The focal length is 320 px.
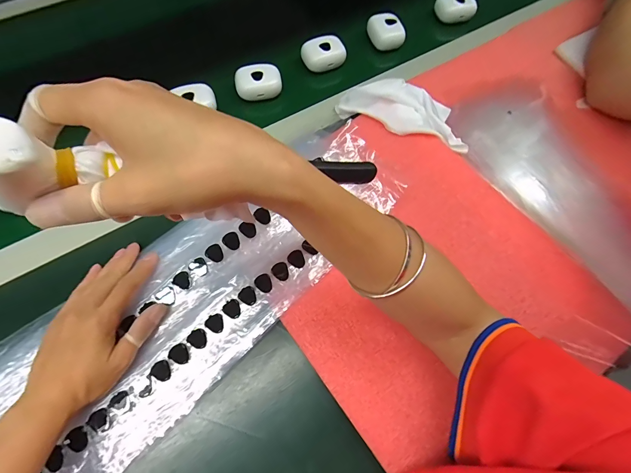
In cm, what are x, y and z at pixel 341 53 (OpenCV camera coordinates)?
(3.5, -25.0, 44.1)

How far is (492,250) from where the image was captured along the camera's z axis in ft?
1.071

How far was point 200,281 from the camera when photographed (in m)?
0.308

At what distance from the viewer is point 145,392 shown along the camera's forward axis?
0.274m

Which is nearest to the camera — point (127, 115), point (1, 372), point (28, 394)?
point (127, 115)

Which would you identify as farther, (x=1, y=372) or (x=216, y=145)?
(x=1, y=372)

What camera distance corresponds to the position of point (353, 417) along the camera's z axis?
0.268m

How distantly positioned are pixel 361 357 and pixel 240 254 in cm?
14.8

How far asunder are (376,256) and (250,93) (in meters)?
0.321

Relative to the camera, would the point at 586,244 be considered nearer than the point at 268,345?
No

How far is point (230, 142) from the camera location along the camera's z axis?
5.38 inches

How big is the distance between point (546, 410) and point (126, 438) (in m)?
0.302

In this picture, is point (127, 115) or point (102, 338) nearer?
point (127, 115)

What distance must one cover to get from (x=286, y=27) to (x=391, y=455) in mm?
1047

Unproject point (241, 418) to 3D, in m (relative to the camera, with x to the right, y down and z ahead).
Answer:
(-0.062, 0.154, 0.274)

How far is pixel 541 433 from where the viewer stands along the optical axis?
18.2 cm

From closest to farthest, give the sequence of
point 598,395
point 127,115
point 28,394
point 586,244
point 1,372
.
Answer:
point 127,115
point 598,395
point 28,394
point 1,372
point 586,244

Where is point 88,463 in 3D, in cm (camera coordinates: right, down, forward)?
(-17.9, 17.8, 25.5)

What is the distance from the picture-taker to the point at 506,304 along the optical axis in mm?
309

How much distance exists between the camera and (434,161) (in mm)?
361

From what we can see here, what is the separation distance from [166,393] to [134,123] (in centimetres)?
23.6

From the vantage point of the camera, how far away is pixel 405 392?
0.911ft

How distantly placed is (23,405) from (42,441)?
3.5 centimetres
